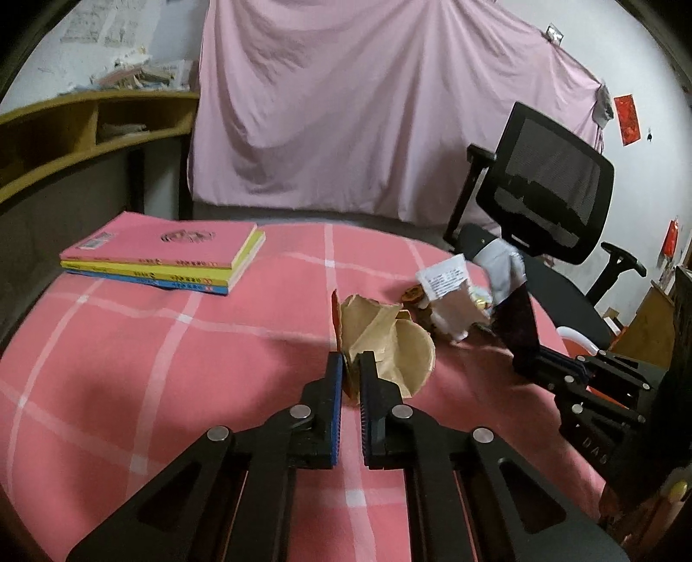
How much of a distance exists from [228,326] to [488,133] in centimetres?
114.8

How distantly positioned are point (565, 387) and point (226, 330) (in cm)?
22.2

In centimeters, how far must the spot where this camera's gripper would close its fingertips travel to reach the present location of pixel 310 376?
3.5

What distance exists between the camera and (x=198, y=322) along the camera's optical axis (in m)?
0.160

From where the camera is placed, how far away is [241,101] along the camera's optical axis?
0.713 meters

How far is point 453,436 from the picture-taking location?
2.72 inches

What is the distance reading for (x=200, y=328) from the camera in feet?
0.515

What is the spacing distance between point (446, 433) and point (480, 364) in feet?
0.482

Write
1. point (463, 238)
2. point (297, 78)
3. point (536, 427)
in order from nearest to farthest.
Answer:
1. point (536, 427)
2. point (463, 238)
3. point (297, 78)

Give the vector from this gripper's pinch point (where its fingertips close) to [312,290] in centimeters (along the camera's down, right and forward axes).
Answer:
(-3.6, -2.9, 9.3)

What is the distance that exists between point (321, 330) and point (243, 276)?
86mm

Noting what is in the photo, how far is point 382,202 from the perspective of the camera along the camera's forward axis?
979 mm

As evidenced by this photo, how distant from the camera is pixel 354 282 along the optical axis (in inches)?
9.82

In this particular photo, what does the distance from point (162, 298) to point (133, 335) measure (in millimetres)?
41

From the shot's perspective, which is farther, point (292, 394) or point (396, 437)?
point (292, 394)

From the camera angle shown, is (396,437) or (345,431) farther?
(345,431)

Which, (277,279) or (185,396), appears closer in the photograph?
(185,396)

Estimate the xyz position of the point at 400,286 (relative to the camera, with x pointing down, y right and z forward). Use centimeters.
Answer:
(-0.6, 5.3, 26.5)

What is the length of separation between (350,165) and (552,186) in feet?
2.401

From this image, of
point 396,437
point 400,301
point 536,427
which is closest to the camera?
point 396,437

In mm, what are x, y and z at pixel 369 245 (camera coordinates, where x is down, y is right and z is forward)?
(-56, 26, 317)

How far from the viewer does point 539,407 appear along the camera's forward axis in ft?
0.536

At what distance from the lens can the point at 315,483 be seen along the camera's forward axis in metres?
0.102

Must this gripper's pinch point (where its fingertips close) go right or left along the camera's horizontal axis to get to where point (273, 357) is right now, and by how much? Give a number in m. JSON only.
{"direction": "left", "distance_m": 0.045}

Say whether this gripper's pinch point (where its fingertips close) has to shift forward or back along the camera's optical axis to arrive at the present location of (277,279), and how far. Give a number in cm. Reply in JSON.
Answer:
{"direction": "forward", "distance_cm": 9.2}

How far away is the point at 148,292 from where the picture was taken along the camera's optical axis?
0.547 ft

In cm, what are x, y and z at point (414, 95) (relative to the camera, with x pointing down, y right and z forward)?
(-70.2, 23.9, 73.8)
